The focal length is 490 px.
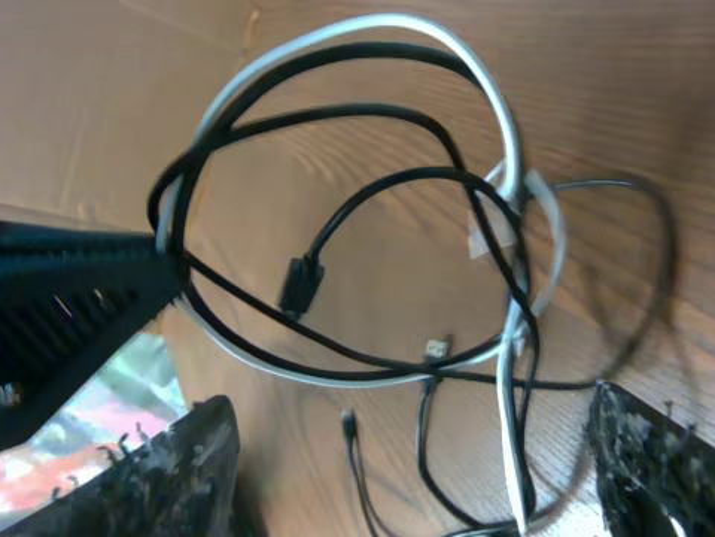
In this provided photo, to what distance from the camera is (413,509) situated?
1.172 ft

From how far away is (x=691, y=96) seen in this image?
0.787 ft

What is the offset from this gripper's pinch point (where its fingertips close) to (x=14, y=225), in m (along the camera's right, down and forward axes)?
(-0.124, -0.049, 0.078)

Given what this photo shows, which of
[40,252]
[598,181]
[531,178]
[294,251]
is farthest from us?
[294,251]

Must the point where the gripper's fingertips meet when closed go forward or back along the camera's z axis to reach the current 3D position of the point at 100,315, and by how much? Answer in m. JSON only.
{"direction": "forward", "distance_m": 0.070}

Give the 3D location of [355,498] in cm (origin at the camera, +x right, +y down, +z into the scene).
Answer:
(-0.1, 19.8, 41.8)

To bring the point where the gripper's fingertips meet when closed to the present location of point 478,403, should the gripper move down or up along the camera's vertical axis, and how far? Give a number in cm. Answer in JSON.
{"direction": "down", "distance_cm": 5.7}

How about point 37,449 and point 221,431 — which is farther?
point 37,449

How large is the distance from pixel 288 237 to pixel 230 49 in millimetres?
505

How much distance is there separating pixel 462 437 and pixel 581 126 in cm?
22.2

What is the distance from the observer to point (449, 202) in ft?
1.257

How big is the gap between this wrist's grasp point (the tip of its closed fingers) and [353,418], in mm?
361

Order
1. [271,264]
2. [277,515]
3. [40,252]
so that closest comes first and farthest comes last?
1. [40,252]
2. [277,515]
3. [271,264]

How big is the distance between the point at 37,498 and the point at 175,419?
0.298 m

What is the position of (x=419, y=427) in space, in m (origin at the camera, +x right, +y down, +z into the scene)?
(0.048, 0.121, 0.368)

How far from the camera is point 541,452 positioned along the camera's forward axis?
0.278 metres

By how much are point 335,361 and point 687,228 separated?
1.089 feet

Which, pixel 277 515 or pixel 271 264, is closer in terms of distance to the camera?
pixel 277 515

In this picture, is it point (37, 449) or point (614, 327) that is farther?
point (37, 449)

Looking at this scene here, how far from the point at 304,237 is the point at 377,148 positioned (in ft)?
0.503

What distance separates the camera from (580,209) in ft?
0.930

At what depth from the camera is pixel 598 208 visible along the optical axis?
10.80 inches

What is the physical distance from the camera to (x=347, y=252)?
0.497 meters

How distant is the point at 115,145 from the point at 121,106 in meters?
0.069

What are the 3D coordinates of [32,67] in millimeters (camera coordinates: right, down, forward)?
(-513, -318, 808)

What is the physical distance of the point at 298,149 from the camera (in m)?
0.643

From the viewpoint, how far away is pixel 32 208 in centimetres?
87.6
